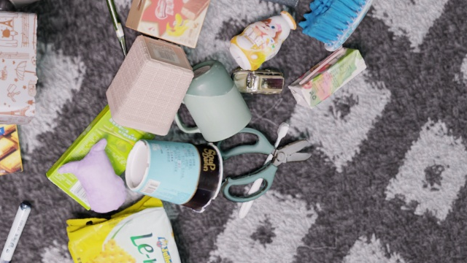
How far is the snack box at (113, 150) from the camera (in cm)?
102.6
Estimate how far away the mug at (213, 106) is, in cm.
104.4
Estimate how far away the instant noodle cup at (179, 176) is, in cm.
101.8
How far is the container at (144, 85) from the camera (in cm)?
97.7
